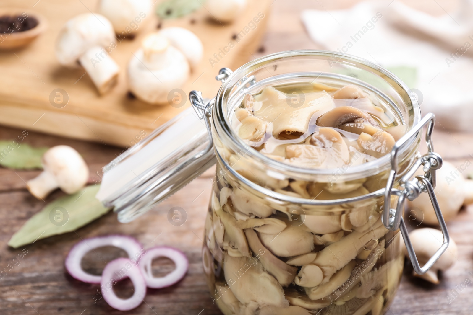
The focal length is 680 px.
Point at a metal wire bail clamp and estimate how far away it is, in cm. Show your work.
Position in the image: (415, 191)
Opposite edges: (415, 270), (422, 118)
Apparent size = √((422 − 415)² + (270 − 118)²) = 152 px
True size ≈ 6.2 cm
Distance = focal length × true size / apparent size = 680 × 6.2 / 152 = 27.7 cm
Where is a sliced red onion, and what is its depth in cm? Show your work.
Position in the image: (96, 243)
Opposite edges: (66, 266), (137, 241)
Apparent size = √((137 − 66)² + (266 − 241)²) = 75 px
True size ≈ 4.1 cm
Distance = focal length × true size / apparent size = 680 × 4.1 / 75 = 37.2 cm
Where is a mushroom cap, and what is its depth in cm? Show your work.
Position in the image: (157, 70)
Opposite edges: (146, 101), (166, 40)
Apparent size = √((166 − 146)² + (101 − 40)²) = 64 px
True size ≈ 4.2 cm
Distance = focal length × true size / apparent size = 680 × 4.2 / 64 = 44.6 cm
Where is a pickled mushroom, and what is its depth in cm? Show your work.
Position in the image: (291, 112)
Opposite edges: (253, 111), (334, 107)
Apparent size = √((334 − 253)² + (111 − 107)²) = 81 px
True size ≈ 3.5 cm
Distance = focal length × true size / apparent size = 680 × 3.5 / 81 = 29.4 cm
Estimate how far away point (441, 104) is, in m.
0.454
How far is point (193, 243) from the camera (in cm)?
37.2
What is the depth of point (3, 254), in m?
0.366
